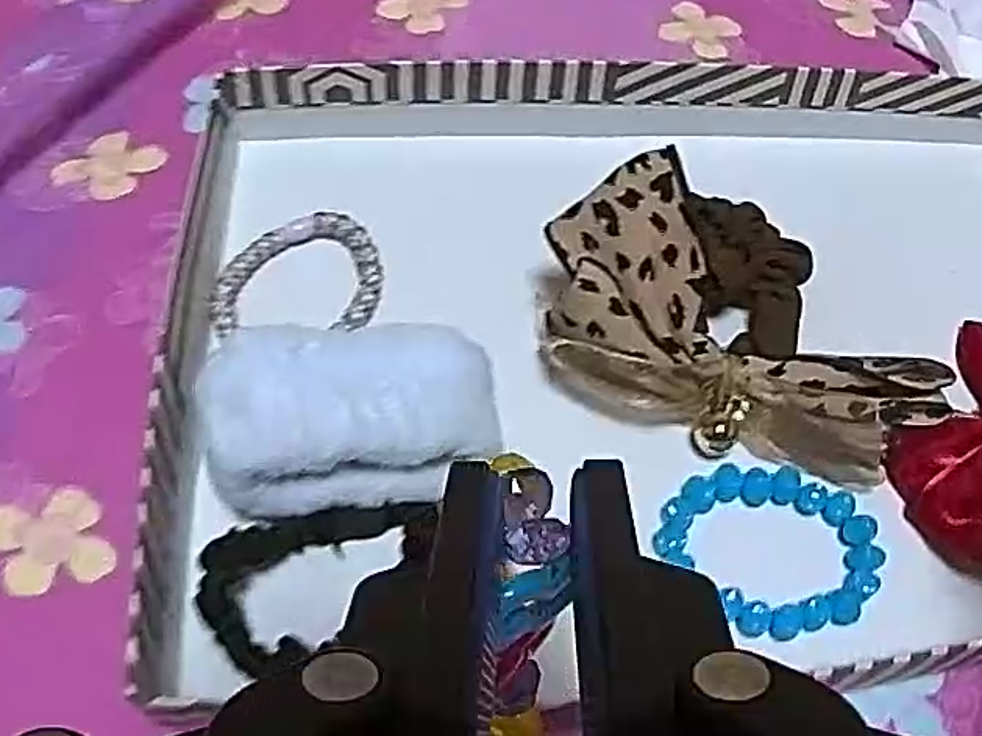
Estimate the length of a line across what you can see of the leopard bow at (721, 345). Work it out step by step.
Real span ≈ 13.0 cm
Endpoints: (559, 216), (881, 473)
Span in pixels = √((881 - 559)² + (473 - 216)²) = 412 px
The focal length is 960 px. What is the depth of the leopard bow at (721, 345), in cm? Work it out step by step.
Depth = focal length × real span / span in pixels = 960 × 13.0 / 412 = 30.3 cm
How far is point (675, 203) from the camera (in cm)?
27.9
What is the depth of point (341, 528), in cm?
25.4
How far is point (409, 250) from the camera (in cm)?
33.1
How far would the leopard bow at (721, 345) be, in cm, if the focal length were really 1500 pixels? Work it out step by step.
Depth = focal length × real span / span in pixels = 1500 × 13.0 / 412 = 47.3 cm
